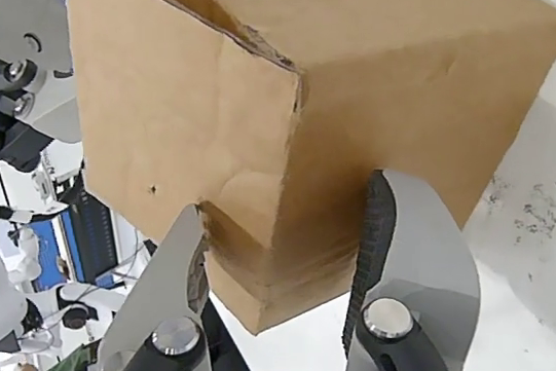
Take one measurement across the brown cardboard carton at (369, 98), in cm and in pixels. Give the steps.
Actual size: about 12.8 cm
Endpoints: (84, 144), (548, 70)
Apparent size = sqrt((548 - 84)^2 + (144 - 70)^2) = 470 px
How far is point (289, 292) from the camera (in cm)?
12.6
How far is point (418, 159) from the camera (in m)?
0.118
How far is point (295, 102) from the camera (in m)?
0.085
